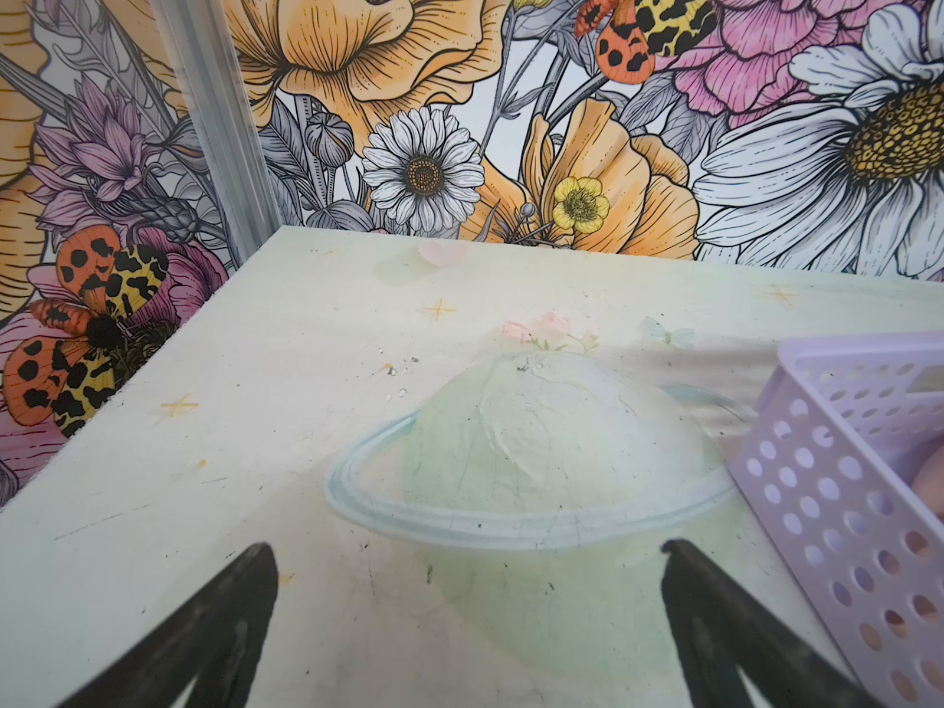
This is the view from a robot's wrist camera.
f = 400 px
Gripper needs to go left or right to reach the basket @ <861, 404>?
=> Easy: right.
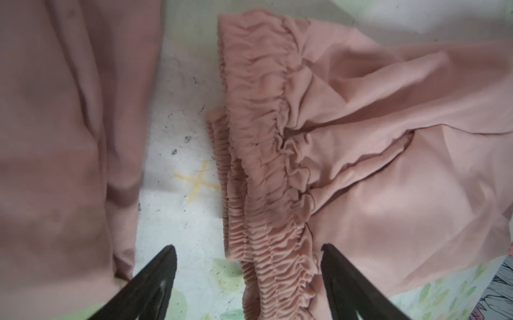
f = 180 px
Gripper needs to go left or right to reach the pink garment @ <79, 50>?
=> Easy: left.
